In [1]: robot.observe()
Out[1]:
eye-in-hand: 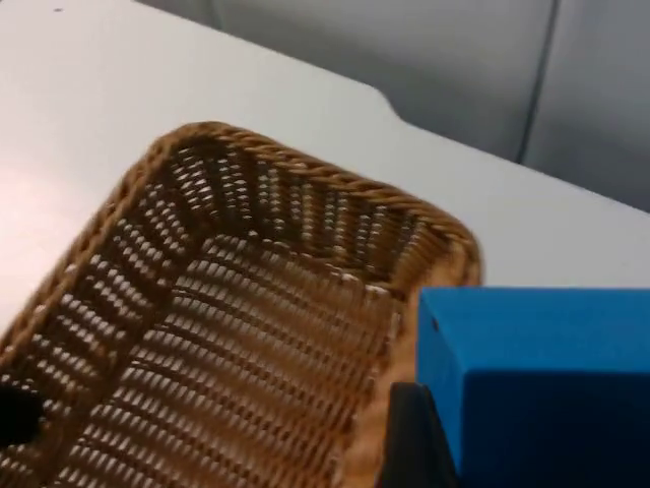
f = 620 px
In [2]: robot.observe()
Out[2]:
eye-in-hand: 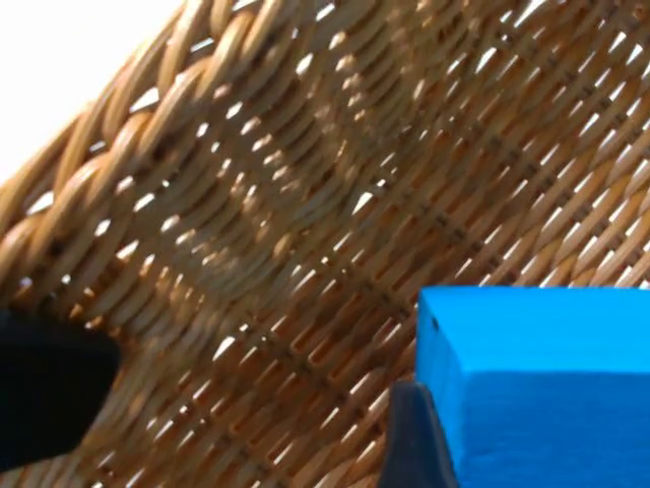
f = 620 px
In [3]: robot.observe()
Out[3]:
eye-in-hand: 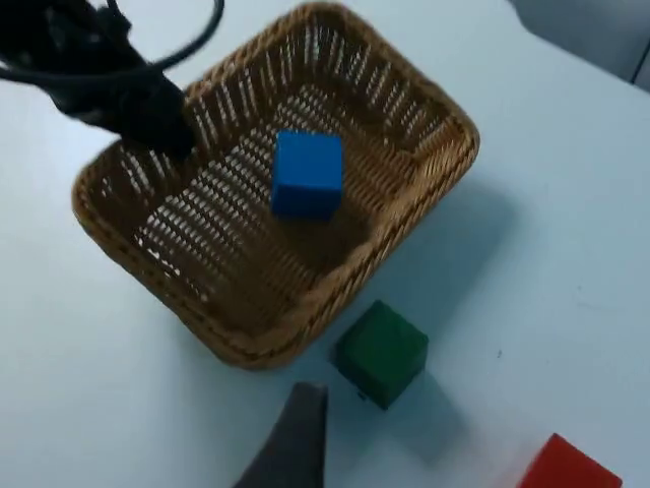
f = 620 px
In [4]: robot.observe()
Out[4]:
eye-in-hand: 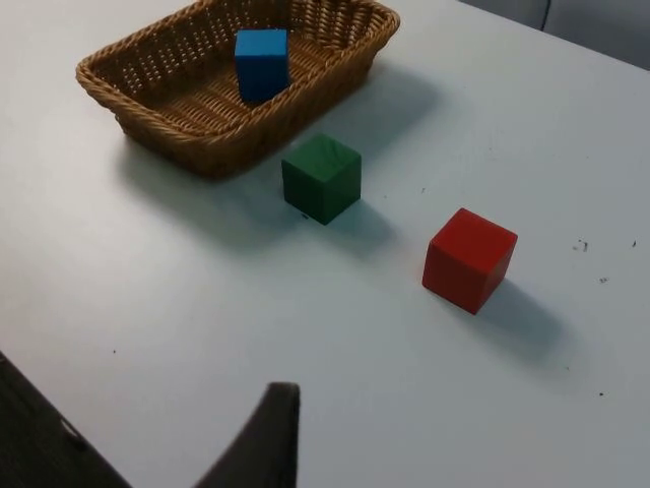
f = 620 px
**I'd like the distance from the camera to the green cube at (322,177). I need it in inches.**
19.9 inches

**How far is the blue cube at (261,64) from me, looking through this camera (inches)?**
23.9 inches

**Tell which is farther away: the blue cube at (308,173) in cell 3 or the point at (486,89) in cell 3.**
the point at (486,89) in cell 3

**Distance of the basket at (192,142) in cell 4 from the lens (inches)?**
19.9 inches

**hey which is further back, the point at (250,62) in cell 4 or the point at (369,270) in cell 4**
the point at (250,62) in cell 4

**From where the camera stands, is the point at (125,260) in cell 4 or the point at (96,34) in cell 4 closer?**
the point at (125,260) in cell 4

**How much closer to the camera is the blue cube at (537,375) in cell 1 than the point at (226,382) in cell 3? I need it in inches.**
15.7 inches

